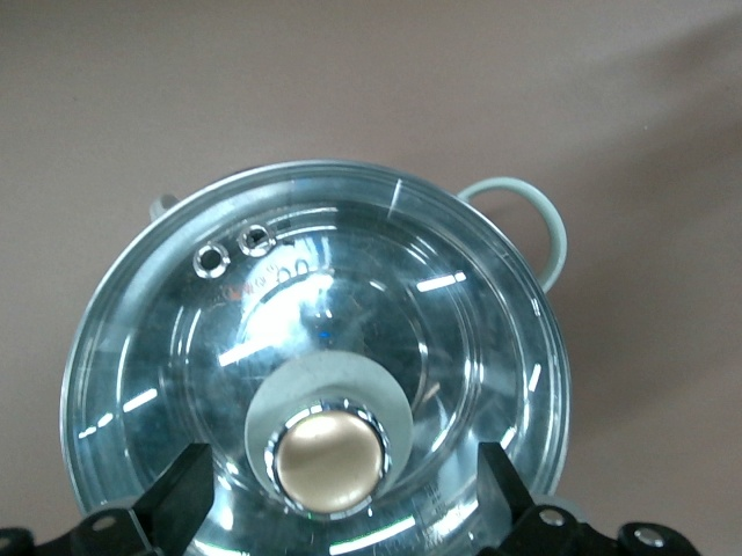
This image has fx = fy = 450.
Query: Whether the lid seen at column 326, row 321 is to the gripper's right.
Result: No.
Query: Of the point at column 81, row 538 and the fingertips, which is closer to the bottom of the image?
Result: The point at column 81, row 538.
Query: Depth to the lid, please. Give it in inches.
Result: Roughly 8.6 inches.
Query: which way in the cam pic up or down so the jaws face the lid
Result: Up.
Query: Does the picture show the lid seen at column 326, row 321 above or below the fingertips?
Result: Above.
